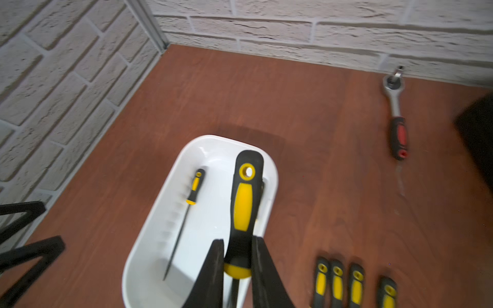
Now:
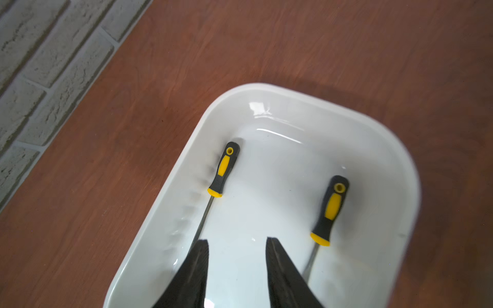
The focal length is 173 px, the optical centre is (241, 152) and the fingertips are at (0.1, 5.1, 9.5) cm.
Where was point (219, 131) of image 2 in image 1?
[191, 162]
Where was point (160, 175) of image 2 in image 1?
[154, 197]
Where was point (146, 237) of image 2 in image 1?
[146, 234]
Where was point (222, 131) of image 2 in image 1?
[193, 162]
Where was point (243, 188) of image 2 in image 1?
[209, 196]
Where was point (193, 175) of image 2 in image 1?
[176, 192]
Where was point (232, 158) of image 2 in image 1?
[200, 178]
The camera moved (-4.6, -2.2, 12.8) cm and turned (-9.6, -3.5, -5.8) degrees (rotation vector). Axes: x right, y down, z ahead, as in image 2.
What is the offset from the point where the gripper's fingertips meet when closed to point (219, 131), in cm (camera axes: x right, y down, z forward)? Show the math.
Same point in image 1: (191, 162)
Lens distortion: small
With the camera's turn undone = (191, 162) rotated by (9.6, 3.5, 5.8) degrees = (203, 128)
Parallax in x = 203 − 219 = -16 px
Pixels from centre = 203 − 241 = -38 px
Depth = (focal length × move right − pixels from centre × move ahead) / parallax = (173 × (-4.6) − (-38) × 12.8) / (-16) = (-795.8 − (-486.4)) / (-16) = -309.4 / (-16) = 19.3 cm
Right of the camera = (x − centre x) × depth / focal length = (219 − 241) × 19.3 / 173 = -2.5 cm
Down from the camera = (y − centre y) × depth / focal length = (131 − 152) × 19.3 / 173 = -2.3 cm
Offset = (right, down, depth) − fingertips = (-2.5, -2.3, 19.3) − (0.1, 5.1, 9.5) = (-2.6, -7.4, 9.8) cm
Between the fingers? no
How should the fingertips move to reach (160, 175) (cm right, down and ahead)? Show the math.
Same point in image 1: (154, 197)
Lens distortion: small, but non-square pixels can throw off triangulation
Depth ≈ 23.3 cm
Right of the camera ≈ -10.8 cm
Down from the camera ≈ 2.9 cm
Offset = (right, down, depth) − fingertips = (-10.8, 2.9, 23.3) − (0.1, 5.1, 9.5) = (-10.9, -2.2, 13.8) cm
Between the fingers? no
